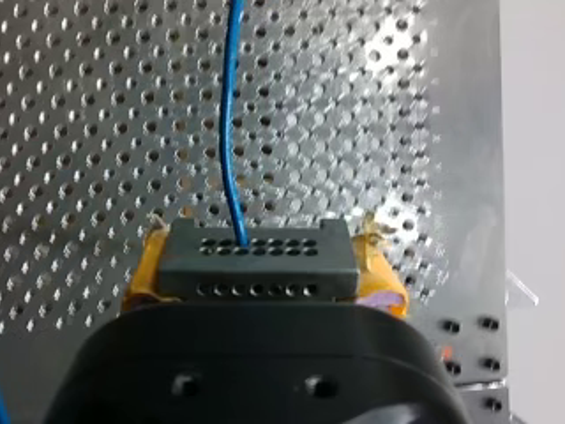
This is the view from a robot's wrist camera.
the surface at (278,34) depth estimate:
0.386 meters
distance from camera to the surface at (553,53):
0.455 meters
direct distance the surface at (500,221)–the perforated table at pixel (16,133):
0.358 meters
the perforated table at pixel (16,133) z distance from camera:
0.368 meters
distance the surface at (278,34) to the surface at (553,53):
0.238 meters
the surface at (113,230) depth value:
0.380 meters
